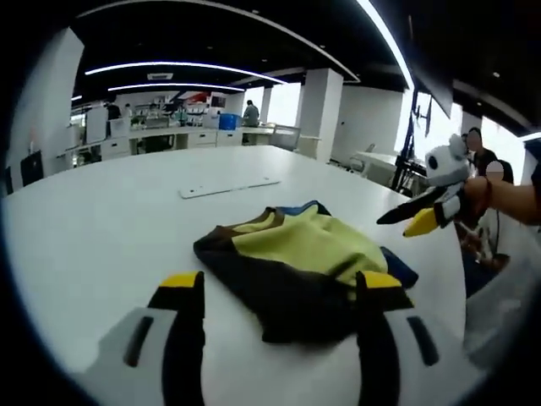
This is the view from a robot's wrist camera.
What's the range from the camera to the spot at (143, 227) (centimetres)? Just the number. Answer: 24
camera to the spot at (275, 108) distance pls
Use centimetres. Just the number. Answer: 552
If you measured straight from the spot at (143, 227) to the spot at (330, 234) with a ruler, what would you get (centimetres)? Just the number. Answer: 30
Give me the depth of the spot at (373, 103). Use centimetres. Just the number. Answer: 389
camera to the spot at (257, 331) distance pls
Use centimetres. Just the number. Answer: 14
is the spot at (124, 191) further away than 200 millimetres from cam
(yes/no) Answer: yes
